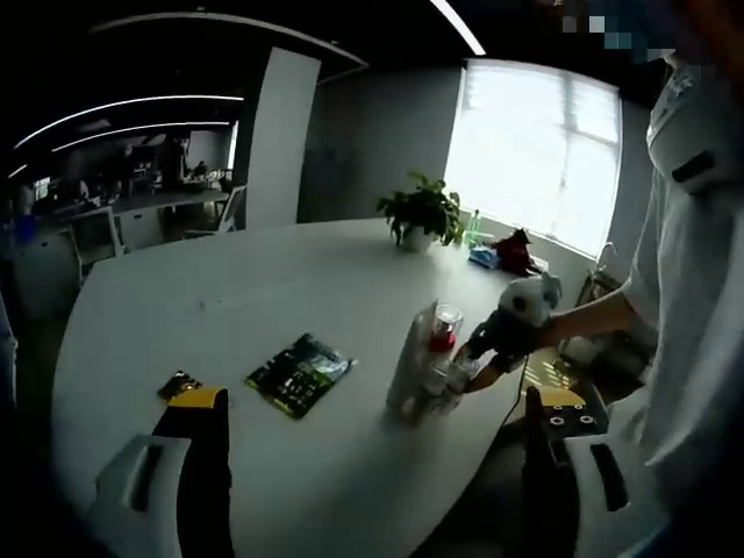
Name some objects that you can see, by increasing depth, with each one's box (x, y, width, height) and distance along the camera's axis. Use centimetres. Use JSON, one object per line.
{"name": "green potted plant", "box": [377, 171, 87, 80], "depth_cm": 99.8}
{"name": "dark red bag", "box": [492, 229, 47, 48], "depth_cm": 106.2}
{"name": "green plastic bottle", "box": [464, 209, 16, 39], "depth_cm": 156.3}
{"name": "white chair", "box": [184, 186, 62, 52], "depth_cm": 164.6}

